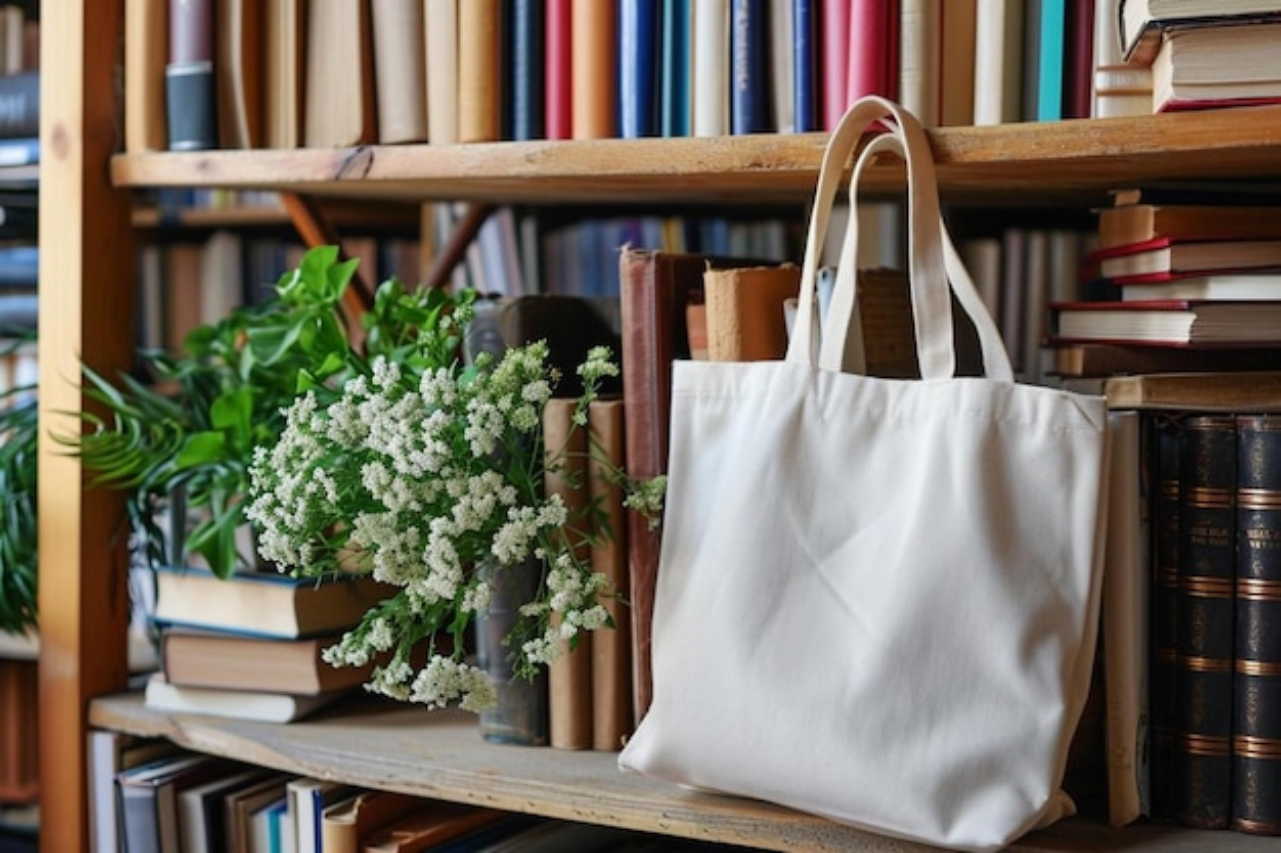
Query: Need depth of the book on lower shelf at column 262, row 602 from the camera. Tell me briefly.
Result: The book on lower shelf at column 262, row 602 sits about 1.67 m away.
Query: depth of the white book at column 234, row 702 relative to the leather-bound book at column 1204, row 620, how much more
Tell me briefly.
Result: About 0.24 m further away.
Query: Looking at this photo, what's the depth of the tall book at column 651, row 408? Tell me briefly.
Result: Roughly 1.55 m from the viewpoint.
